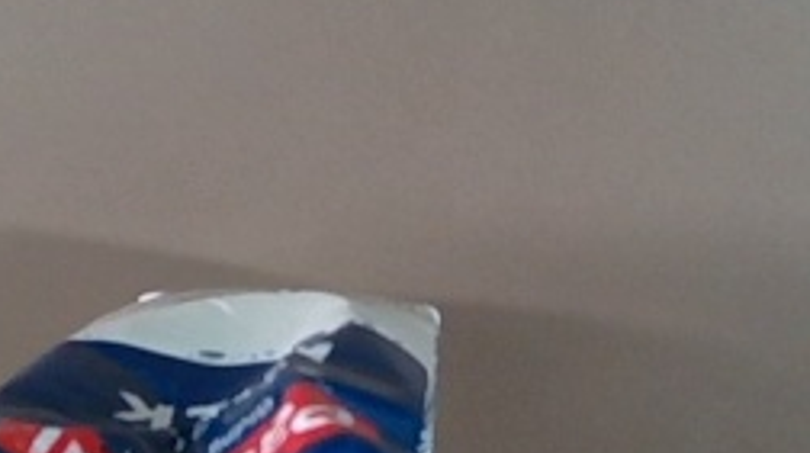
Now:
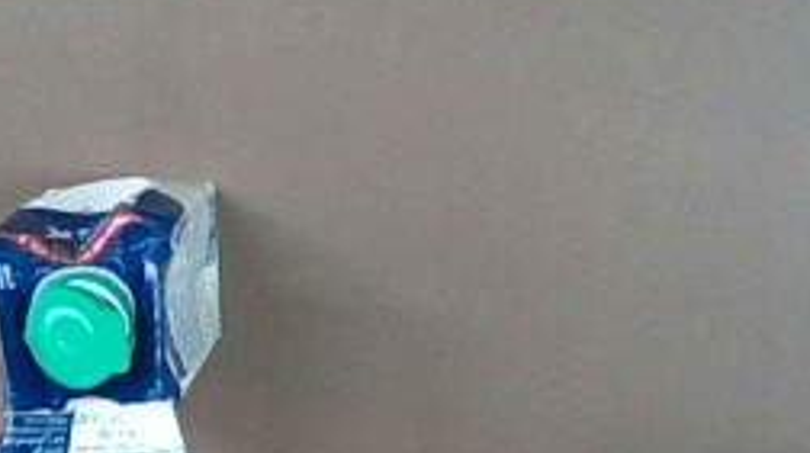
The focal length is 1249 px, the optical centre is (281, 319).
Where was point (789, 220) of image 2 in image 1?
out of view
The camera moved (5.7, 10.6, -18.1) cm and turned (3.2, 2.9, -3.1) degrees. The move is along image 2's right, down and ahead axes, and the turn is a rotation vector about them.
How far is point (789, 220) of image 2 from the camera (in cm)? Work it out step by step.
Match in image 1: out of view, so can't triangulate
Depth by eye ~ 54.4 cm
